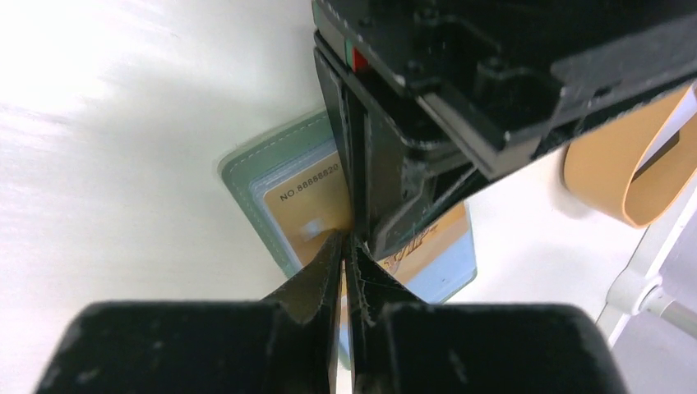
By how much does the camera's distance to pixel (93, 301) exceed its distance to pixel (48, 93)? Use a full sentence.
Pixel (93, 301) sits deeper in the scene than pixel (48, 93), by 2.8 cm.
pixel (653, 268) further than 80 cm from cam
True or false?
false
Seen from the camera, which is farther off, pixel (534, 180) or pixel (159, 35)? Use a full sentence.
Between pixel (534, 180) and pixel (159, 35), the more distant from the lens is pixel (534, 180).
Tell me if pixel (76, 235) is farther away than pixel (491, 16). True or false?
true
